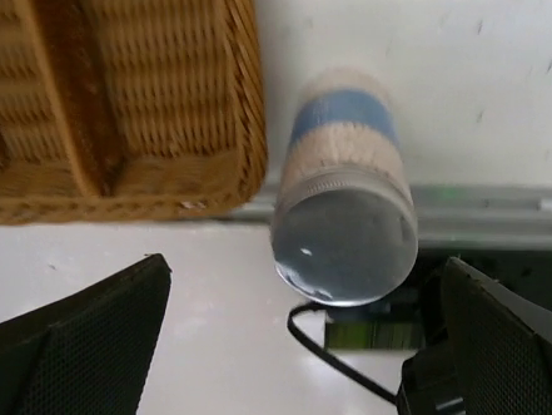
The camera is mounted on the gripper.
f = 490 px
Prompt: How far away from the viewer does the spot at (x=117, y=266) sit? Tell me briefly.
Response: The spot at (x=117, y=266) sits 15.4 in from the camera.

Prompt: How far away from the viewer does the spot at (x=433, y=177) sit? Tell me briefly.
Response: The spot at (x=433, y=177) sits 12.9 in from the camera.

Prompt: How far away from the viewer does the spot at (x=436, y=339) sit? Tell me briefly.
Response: The spot at (x=436, y=339) sits 12.3 in from the camera.

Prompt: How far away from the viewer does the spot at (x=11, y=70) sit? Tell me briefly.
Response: The spot at (x=11, y=70) sits 12.4 in from the camera.

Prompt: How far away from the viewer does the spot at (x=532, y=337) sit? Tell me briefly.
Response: The spot at (x=532, y=337) sits 3.2 in from the camera.

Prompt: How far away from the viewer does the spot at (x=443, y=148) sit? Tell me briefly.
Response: The spot at (x=443, y=148) sits 12.5 in from the camera.

